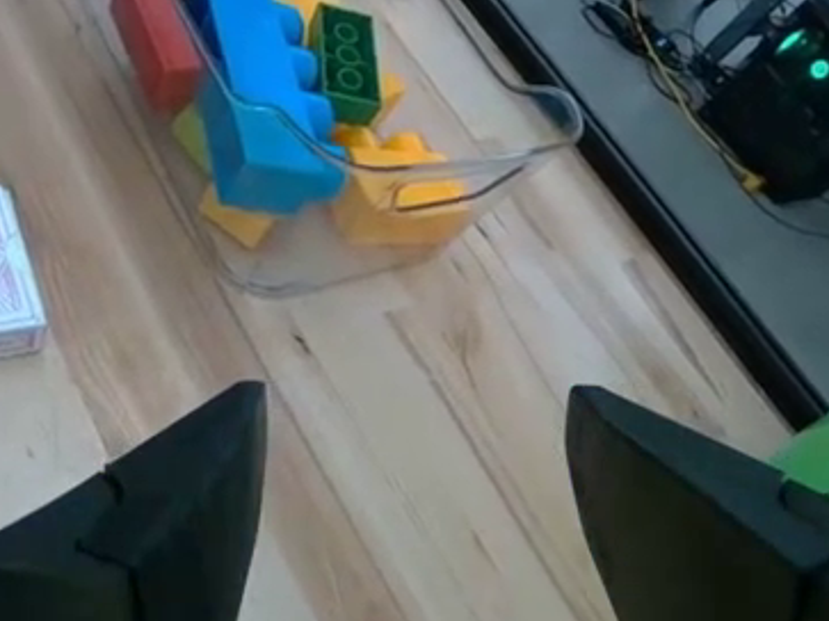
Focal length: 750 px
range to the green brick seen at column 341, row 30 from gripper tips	32.8 cm.
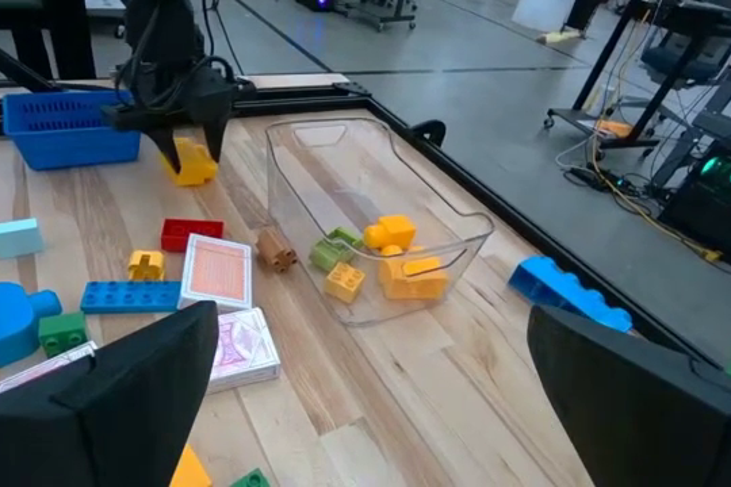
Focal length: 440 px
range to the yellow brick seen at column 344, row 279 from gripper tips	31.4 cm.
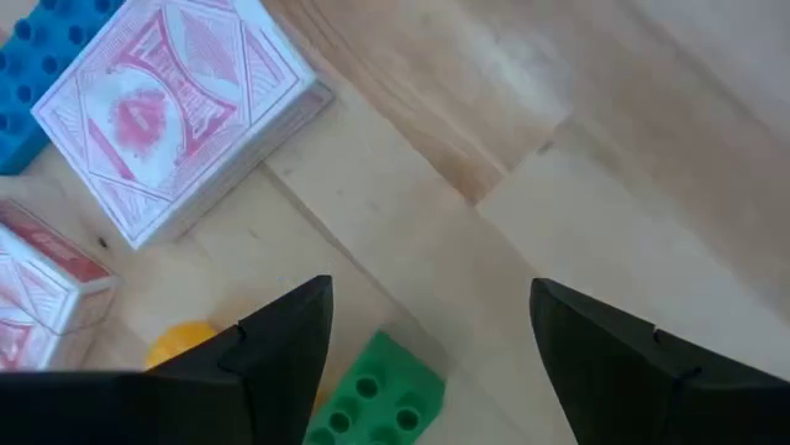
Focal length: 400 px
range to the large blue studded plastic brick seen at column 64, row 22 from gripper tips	16.9 cm.
